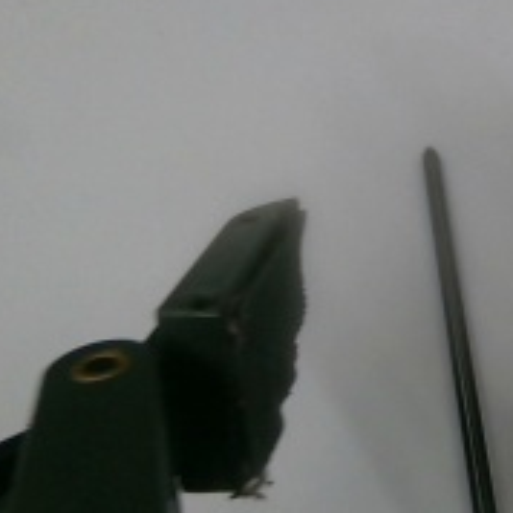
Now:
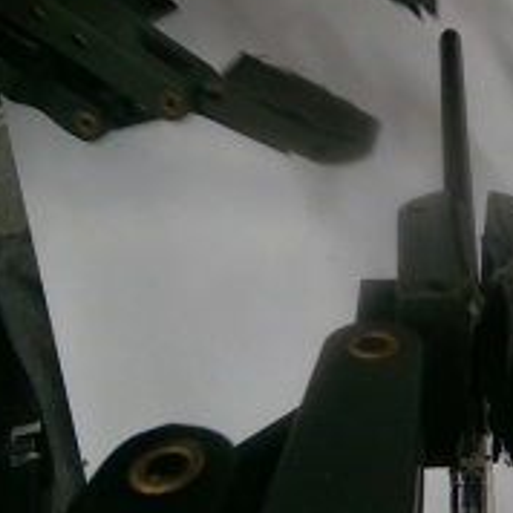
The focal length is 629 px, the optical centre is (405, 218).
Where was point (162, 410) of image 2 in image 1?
out of view
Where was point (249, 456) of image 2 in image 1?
on the gripper
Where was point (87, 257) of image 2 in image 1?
out of view
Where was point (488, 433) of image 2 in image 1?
on the gripper
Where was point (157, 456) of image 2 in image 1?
on the gripper
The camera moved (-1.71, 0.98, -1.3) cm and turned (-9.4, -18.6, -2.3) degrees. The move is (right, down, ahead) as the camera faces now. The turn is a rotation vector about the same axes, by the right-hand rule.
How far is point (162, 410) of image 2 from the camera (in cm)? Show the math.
In image 1: out of view, so can't triangulate
Depth by eye ~ 21.9 cm
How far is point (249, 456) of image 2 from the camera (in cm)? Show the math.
In image 1: it moves with the camera, so can't triangulate
Depth by eye ~ 6.1 cm
